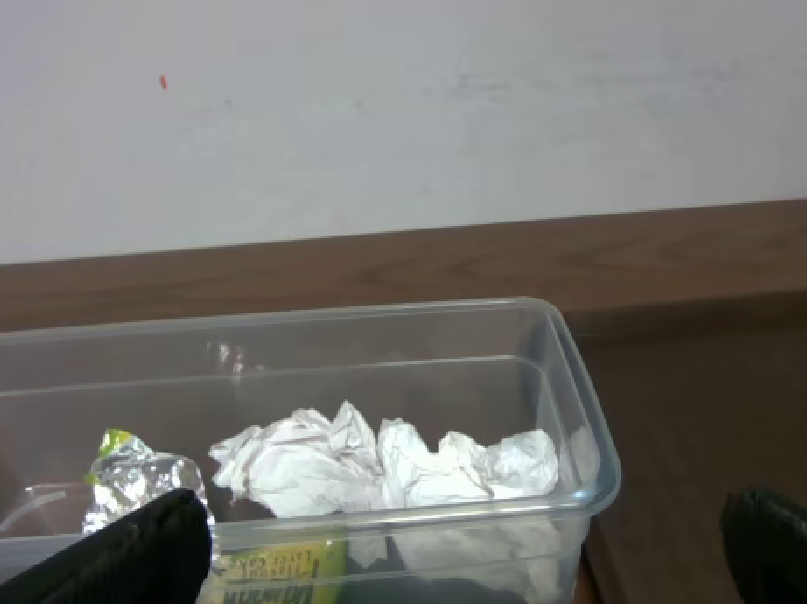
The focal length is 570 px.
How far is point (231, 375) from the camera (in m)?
0.29
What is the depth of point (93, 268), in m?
0.57
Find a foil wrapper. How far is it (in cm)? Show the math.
Location: (137, 473)
Endpoints: (88, 482), (198, 474)
Size in the image = sqrt((198 - 88)^2 + (482 - 474)^2) = 110 px
Physical size ≈ 5.1 cm
Depth = focal length * physical size / size in the image = 570 * 5.1 / 110 = 26.4 cm
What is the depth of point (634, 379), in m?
0.38
